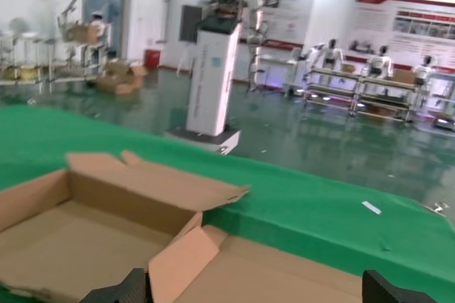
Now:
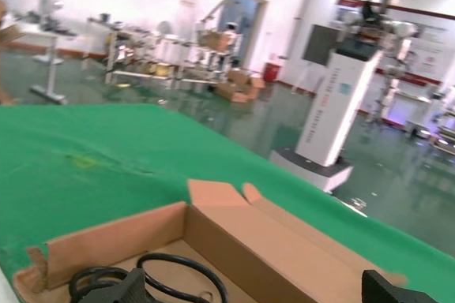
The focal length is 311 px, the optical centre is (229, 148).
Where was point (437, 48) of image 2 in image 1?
[294, 15]
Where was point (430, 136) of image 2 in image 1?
[303, 93]
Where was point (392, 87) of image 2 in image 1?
[256, 54]
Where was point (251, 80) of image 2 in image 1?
[132, 69]
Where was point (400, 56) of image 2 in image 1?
[256, 26]
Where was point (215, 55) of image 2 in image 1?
[87, 49]
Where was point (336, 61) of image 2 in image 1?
[204, 38]
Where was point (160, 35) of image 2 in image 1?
[15, 35]
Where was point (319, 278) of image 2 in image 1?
[184, 198]
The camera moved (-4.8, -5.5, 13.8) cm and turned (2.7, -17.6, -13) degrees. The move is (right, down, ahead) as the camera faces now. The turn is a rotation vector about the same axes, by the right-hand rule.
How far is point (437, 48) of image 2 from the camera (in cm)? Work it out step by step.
Match in image 1: (294, 15)
Lens distortion: small
Without the rotation = (294, 15) rotated by (-2.7, 17.6, 13) degrees = (433, 47)
Parallax in x = 433 - 437 = -4 px, too small to triangulate
Depth by eye: about 528.0 cm
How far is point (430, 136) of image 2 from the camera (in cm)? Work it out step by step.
Match in image 1: (303, 93)
Lens distortion: small
Without the rotation = (303, 93) rotated by (-2.7, 17.6, 13) degrees = (425, 134)
Parallax in x = 425 - 430 = -5 px, too small to triangulate
Depth by eye: about 520.0 cm
